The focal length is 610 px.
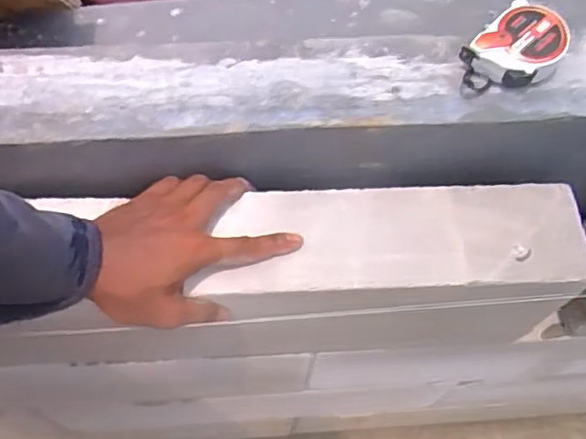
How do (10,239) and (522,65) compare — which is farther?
(522,65)

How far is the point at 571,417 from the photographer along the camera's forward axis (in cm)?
132.3

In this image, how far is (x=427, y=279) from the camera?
1.714ft

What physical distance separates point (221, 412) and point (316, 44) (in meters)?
0.625

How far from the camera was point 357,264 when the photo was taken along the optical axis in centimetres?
52.6

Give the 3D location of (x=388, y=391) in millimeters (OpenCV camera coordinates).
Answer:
(142, 256, 911)

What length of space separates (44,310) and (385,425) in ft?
3.076

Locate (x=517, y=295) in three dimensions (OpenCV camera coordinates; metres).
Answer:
(0.193, 0.066, 0.532)

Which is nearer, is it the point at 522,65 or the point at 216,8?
the point at 522,65

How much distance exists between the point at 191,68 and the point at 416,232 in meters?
0.246

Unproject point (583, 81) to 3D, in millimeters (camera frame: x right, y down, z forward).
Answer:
(257, -122, 550)

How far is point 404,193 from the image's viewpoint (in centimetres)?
56.8

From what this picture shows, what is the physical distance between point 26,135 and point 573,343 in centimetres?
64.7

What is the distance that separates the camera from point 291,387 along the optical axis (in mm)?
826

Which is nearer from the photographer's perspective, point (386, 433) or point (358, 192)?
point (358, 192)

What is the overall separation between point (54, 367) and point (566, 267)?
1.779ft

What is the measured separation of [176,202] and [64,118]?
0.115m

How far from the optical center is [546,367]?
0.856 m

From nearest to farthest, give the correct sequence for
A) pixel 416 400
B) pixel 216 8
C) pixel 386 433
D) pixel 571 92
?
1. pixel 571 92
2. pixel 216 8
3. pixel 416 400
4. pixel 386 433

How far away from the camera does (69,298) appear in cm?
45.9

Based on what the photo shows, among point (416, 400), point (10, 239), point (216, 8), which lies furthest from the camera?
point (416, 400)

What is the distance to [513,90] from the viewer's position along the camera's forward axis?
542 mm

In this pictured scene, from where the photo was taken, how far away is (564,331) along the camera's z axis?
0.722 m
